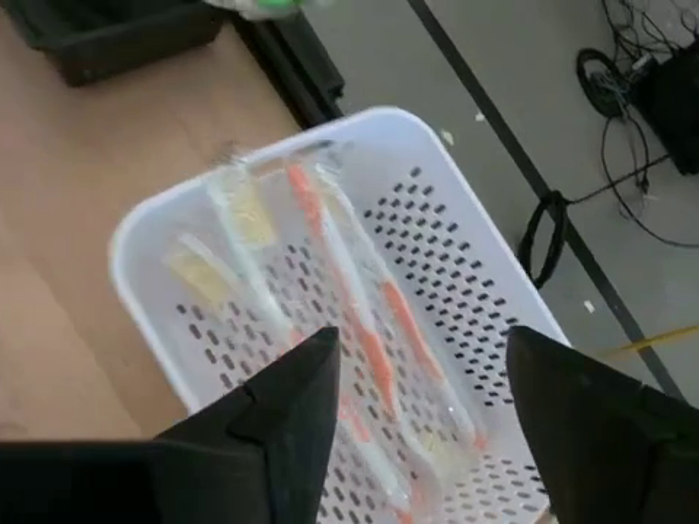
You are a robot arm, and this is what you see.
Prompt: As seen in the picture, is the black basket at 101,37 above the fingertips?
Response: yes

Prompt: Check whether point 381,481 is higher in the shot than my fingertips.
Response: no

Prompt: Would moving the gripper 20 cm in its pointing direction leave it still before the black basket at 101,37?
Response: no

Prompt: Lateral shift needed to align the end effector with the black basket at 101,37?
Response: left: 13 cm

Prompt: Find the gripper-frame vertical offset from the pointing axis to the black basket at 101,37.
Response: up: 8 cm

